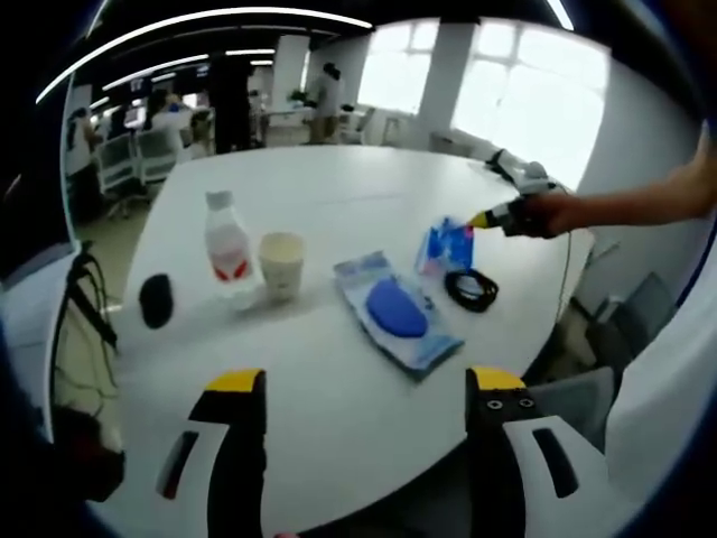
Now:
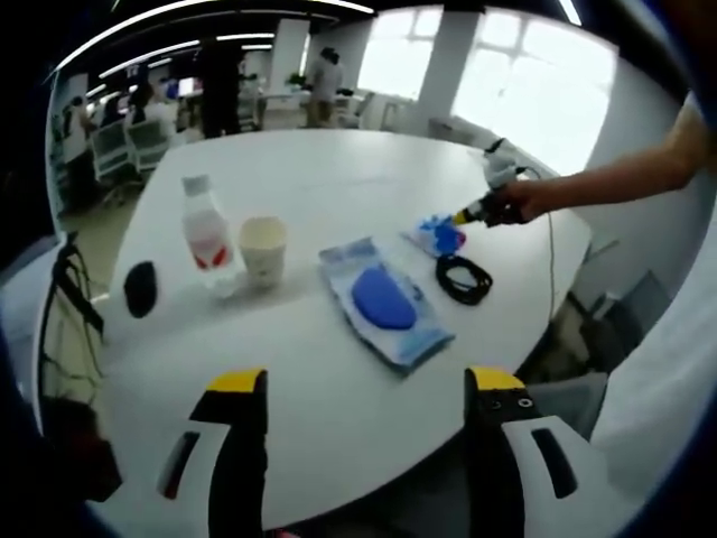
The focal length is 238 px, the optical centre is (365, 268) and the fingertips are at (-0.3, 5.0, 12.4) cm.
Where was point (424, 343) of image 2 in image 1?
[436, 349]
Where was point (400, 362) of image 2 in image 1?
[416, 367]
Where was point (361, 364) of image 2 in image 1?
[376, 372]
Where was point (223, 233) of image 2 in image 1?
[244, 247]
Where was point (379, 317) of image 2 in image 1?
[393, 326]
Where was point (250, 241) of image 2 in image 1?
[269, 255]
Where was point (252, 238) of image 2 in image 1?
[271, 251]
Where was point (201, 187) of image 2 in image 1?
[224, 202]
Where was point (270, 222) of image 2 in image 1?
[288, 236]
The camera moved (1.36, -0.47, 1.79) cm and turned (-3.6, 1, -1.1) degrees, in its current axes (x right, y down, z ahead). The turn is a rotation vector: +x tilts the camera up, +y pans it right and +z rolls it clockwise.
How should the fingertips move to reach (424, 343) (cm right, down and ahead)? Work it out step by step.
Match in image 1: (436, 349)
Lens distortion: too large to triangulate
Depth by eye ≈ 29.1 cm
Right of the camera ≈ 7.6 cm
Down from the camera ≈ 9.6 cm
From the fingertips = (right, down, depth) − fingertips = (7.6, 9.6, 29.1) − (-0.3, 5.0, 12.4) = (7.9, 4.6, 16.7) cm
Between the fingers? no
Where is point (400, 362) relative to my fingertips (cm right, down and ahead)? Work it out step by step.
Match in image 1: (416, 367)
Lens distortion: too large to triangulate
Depth by eye ≈ 26.2 cm
Right of the camera ≈ 4.1 cm
Down from the camera ≈ 11.0 cm
From the fingertips = (right, down, depth) − fingertips = (4.1, 11.0, 26.2) − (-0.3, 5.0, 12.4) = (4.4, 6.0, 13.8) cm
Between the fingers? no
